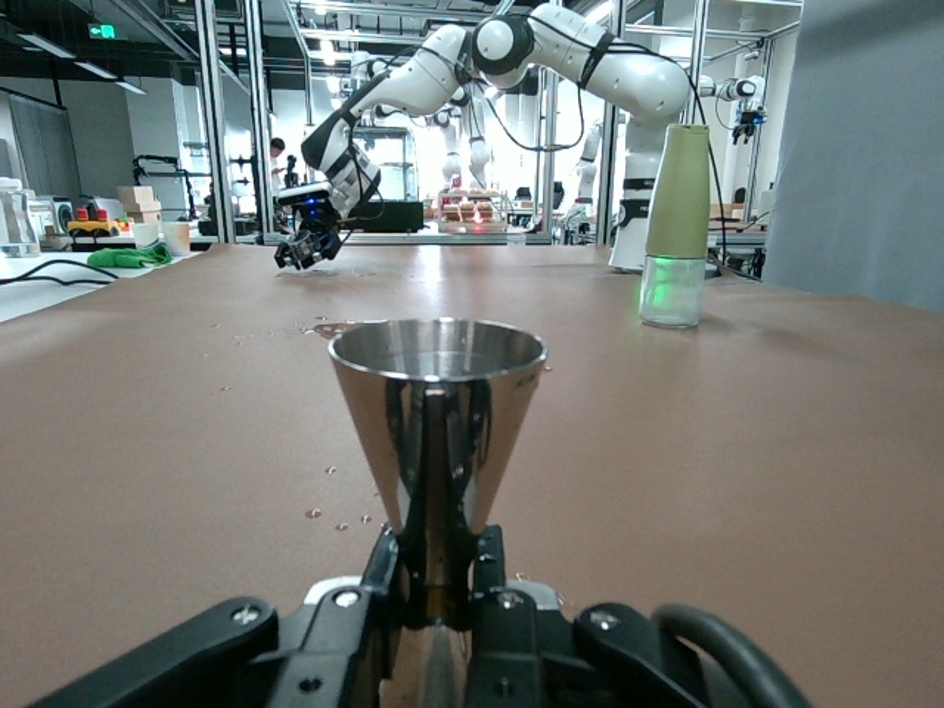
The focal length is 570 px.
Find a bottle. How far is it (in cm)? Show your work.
Pixel: (676, 242)
Endpoints: (650, 223), (707, 228)
Apparent size = √((707 − 650)² + (228 − 223)²) = 57 px
Real size ≈ 6.5 cm
Distance = focal length × real size ÷ apparent size = 570 × 6.5 ÷ 57 = 65.0 cm
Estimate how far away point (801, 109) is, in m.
1.80
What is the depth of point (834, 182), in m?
1.68
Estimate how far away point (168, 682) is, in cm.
9.3
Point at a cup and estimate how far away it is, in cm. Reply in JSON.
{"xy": [174, 229], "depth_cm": 152.4}
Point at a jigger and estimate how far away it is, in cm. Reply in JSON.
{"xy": [437, 390], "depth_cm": 10.8}
